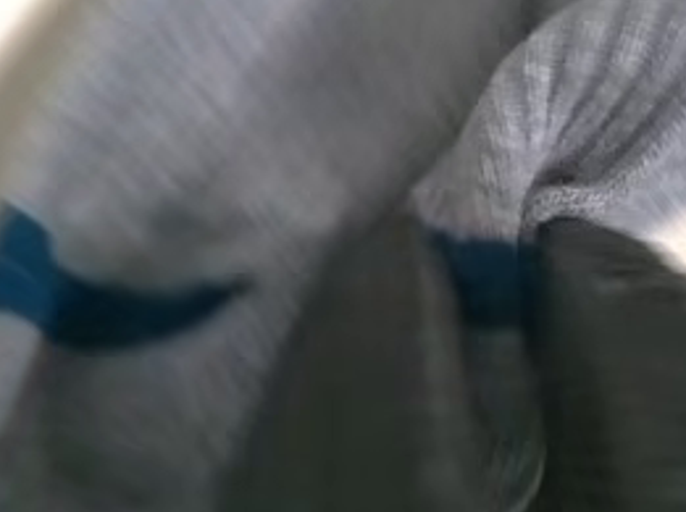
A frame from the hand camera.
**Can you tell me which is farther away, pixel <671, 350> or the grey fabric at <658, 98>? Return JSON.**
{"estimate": "grey fabric at <658, 98>"}

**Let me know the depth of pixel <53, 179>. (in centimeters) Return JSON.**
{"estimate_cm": 9.7}

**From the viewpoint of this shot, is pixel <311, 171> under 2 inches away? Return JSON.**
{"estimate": false}

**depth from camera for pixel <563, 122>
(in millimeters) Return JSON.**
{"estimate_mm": 97}

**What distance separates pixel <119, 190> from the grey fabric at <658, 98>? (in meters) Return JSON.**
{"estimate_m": 0.053}

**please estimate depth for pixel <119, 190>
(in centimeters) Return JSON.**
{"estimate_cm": 9.8}

